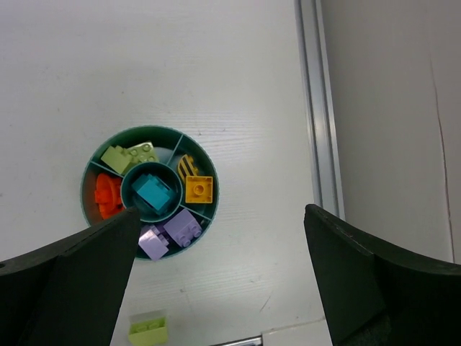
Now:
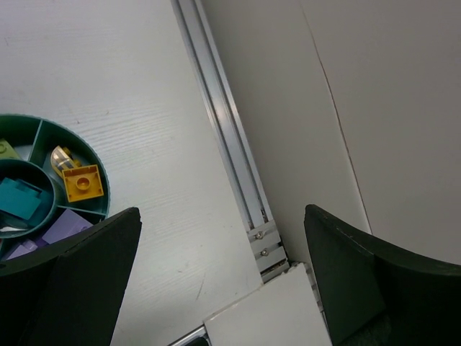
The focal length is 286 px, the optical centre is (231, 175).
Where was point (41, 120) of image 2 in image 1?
[181, 135]
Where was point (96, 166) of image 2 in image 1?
[211, 177]
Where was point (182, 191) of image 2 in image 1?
[270, 210]
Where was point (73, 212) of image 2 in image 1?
[189, 212]
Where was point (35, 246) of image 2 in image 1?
[158, 232]
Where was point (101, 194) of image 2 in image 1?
[210, 201]
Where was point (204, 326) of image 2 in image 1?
[261, 337]
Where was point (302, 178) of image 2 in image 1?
[390, 227]
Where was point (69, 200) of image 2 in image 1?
[186, 201]
